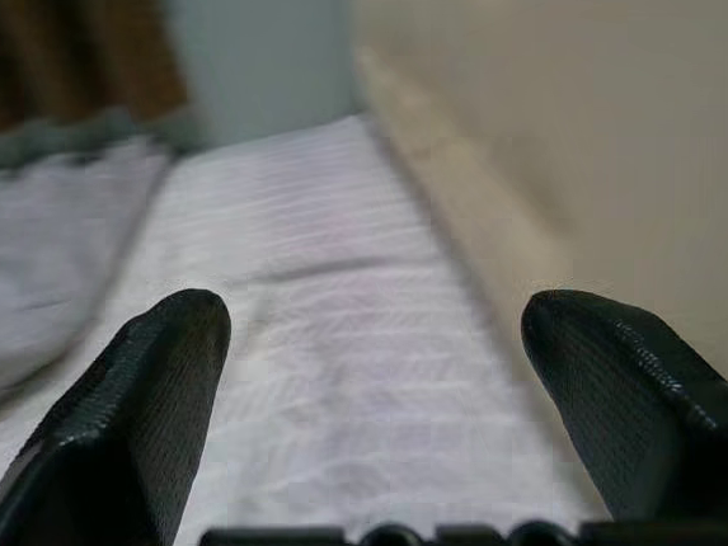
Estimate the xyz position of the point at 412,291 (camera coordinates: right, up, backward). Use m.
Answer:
(0.054, -0.021, -0.563)

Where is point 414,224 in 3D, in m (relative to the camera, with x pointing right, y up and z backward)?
(0.068, 0.064, -0.683)

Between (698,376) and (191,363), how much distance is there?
0.072 meters

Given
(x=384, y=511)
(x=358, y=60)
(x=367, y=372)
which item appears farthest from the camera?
(x=358, y=60)

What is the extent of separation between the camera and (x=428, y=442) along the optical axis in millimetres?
402

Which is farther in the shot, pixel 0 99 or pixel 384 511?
pixel 0 99

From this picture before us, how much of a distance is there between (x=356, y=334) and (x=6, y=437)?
0.346m

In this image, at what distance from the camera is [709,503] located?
61mm

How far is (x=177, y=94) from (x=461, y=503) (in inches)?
34.63

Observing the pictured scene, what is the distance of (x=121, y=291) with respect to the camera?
0.667 meters

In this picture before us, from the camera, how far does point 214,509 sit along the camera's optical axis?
37.8 cm

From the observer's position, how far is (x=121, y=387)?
0.209 feet

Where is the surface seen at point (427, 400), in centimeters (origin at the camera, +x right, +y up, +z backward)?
(5.4, -10.9, -43.5)

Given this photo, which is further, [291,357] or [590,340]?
[291,357]

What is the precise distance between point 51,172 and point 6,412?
0.642m

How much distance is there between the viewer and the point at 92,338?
58.2 cm

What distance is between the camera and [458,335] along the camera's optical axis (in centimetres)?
49.4

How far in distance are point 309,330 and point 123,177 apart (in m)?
0.589

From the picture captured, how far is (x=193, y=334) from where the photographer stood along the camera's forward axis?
0.083m

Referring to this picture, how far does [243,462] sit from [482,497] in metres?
0.187

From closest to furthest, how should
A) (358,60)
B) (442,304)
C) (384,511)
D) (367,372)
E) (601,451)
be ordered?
(601,451) < (384,511) < (367,372) < (442,304) < (358,60)

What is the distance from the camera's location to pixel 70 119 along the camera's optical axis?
918mm

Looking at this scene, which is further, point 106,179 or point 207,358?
point 106,179
